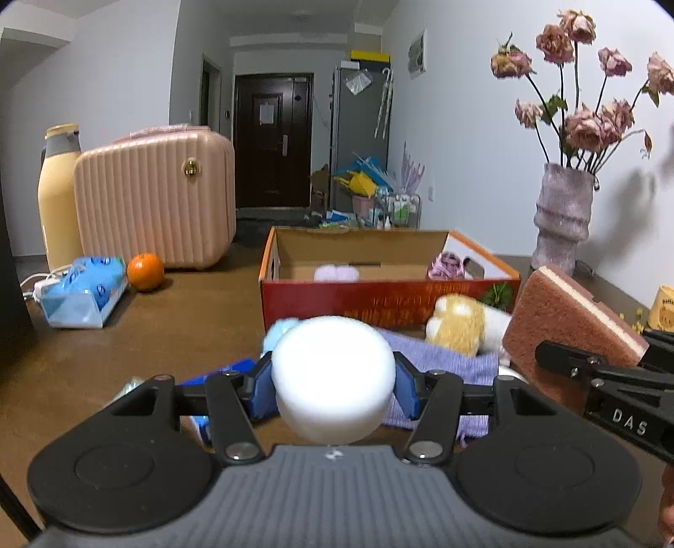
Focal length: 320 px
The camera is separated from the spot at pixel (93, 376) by 25 cm.
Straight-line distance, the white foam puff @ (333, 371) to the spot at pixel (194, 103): 356 cm.
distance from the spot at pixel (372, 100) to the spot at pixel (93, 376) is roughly 314 cm
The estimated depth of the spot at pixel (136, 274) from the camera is 42 cm.
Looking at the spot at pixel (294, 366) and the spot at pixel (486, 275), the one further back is the spot at pixel (486, 275).
